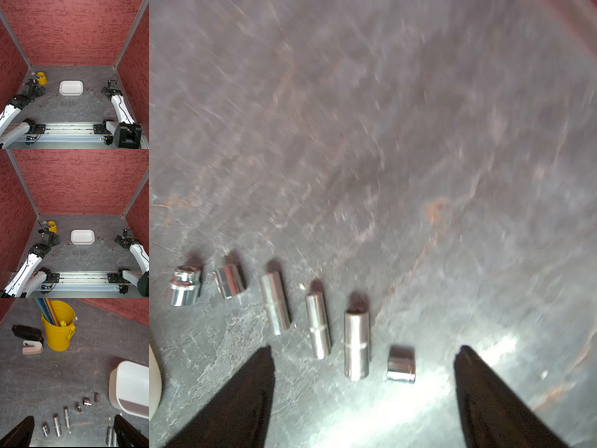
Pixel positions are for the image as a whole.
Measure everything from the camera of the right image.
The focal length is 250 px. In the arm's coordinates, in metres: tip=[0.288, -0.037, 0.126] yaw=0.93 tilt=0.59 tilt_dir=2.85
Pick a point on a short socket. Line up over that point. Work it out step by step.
Short socket: at (401, 364)
Spot straight below the gripper: (393, 300)
Gap right in the picture ≈ 0.006 m
Gap up in the picture ≈ -0.048 m
Picture right, in the arm's axes = (cos(yaw), sin(yaw)) = (cos(0.93), sin(0.93)) = (0.598, 0.802)
Picture up, in the arm's axes = (-sin(yaw), cos(yaw)) = (-0.802, 0.598)
Move = gap right * picture right + gap up * picture up = 0.006 * (0.598, 0.802) + (-0.048) * (-0.802, 0.598) = (0.042, -0.024) m
Target = tip + move = (0.288, -0.037) + (0.042, -0.024) = (0.330, -0.061) m
Length of the move = sqrt(0.042^2 + (-0.024)^2) = 0.048 m
Lined up before moving (within 0.02 m)? 0.048 >= 0.02, so no
